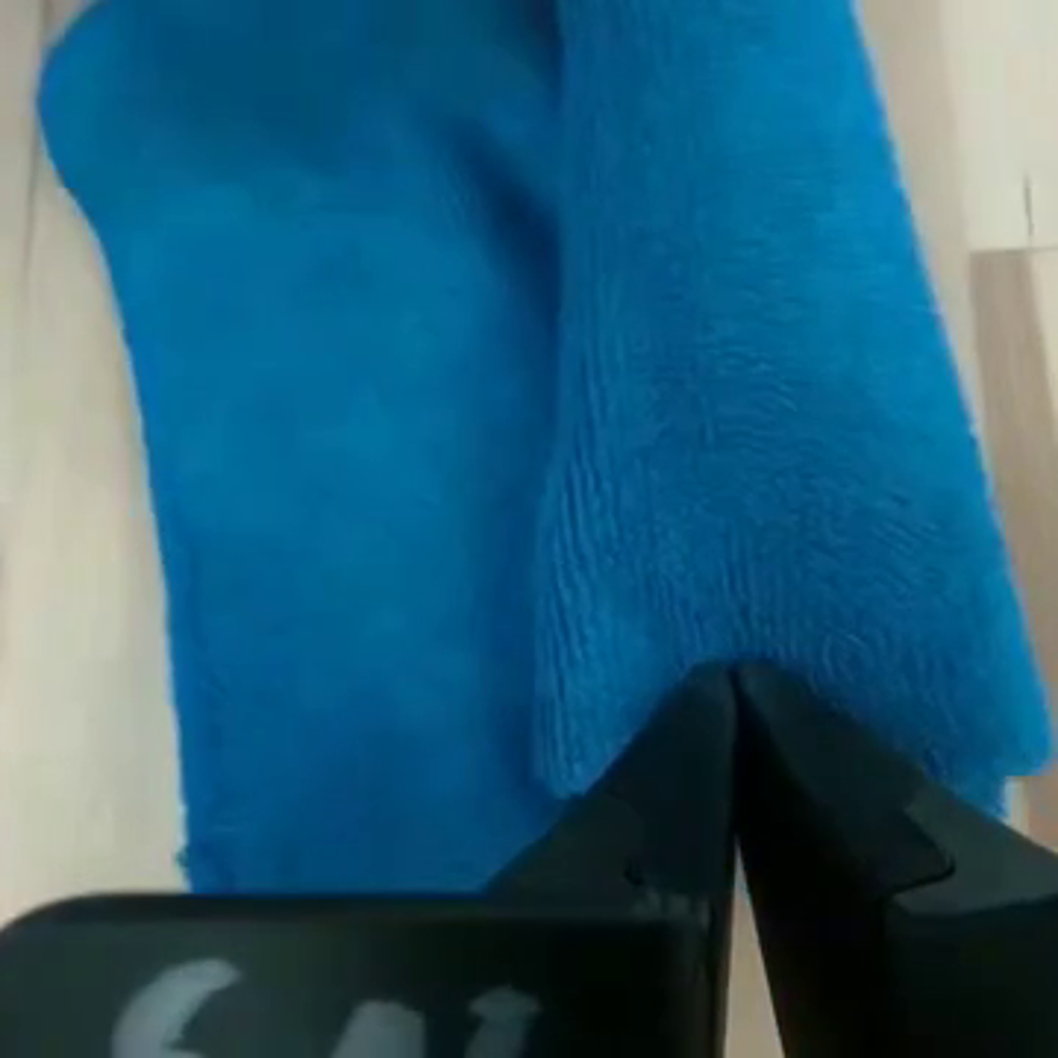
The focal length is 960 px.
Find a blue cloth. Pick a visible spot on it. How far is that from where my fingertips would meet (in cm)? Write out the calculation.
Where the fingertips would meet: at (725, 705), depth ~ 11.0 cm
Blue cloth: at (409, 263), depth ~ 12.7 cm
Ahead = object depth - fingertip depth = 12.7 - 11.0 = 1.7 cm
Right of the fingertips ~ -4.1 cm
Down from the fingertips ~ -5.6 cm
Distance = sqrt(ahead**2 + right**2 + down**2) = sqrt(1.7**2 + (-4.1)**2 + (-5.6)**2) = 7.1 cm
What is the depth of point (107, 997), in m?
0.036
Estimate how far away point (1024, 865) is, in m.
0.061
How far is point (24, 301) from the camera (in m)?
0.133
